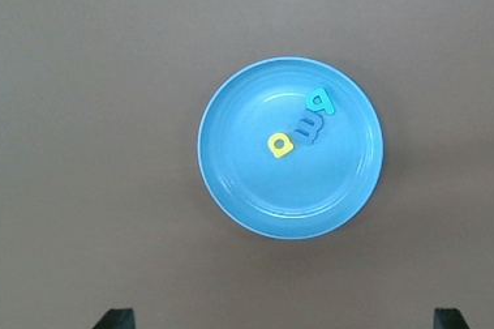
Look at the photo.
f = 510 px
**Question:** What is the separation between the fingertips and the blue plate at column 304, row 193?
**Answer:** 39.7 cm

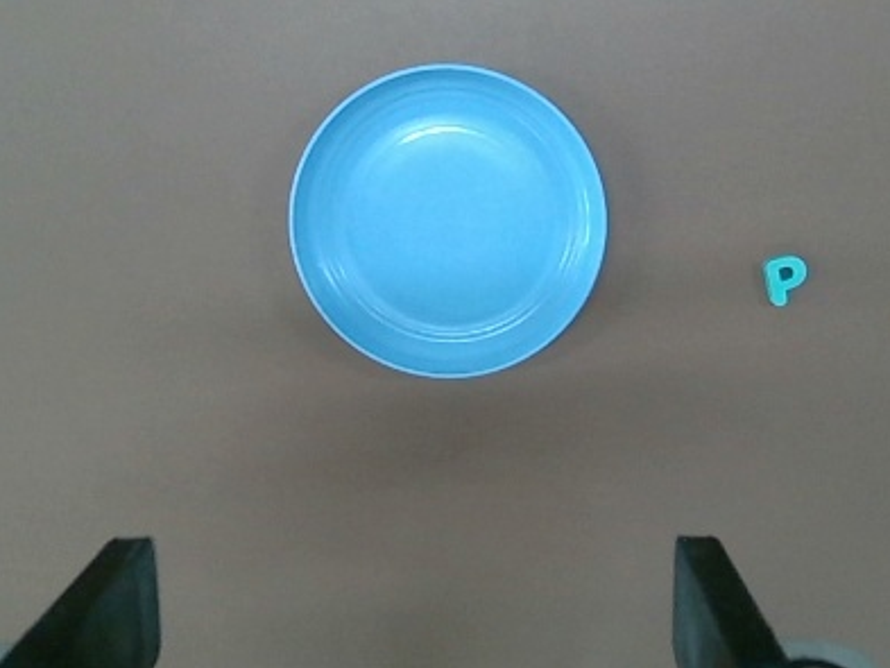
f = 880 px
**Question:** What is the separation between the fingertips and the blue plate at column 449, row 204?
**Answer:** 40.5 cm

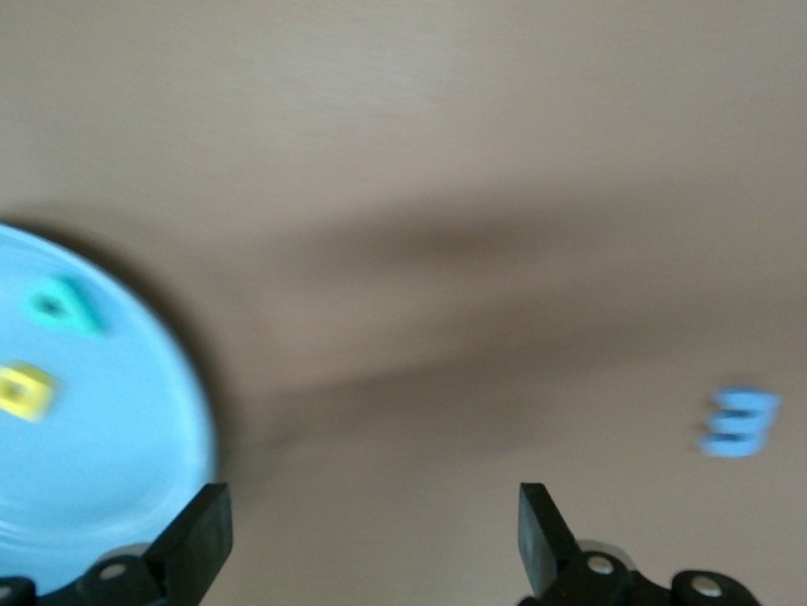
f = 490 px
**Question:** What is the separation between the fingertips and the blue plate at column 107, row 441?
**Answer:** 16.2 cm

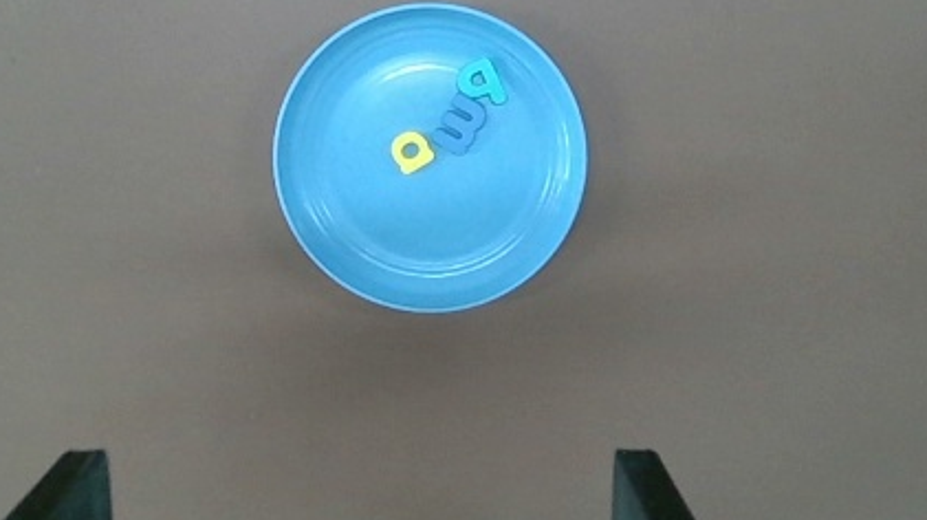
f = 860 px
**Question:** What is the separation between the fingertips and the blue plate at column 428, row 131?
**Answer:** 39.6 cm

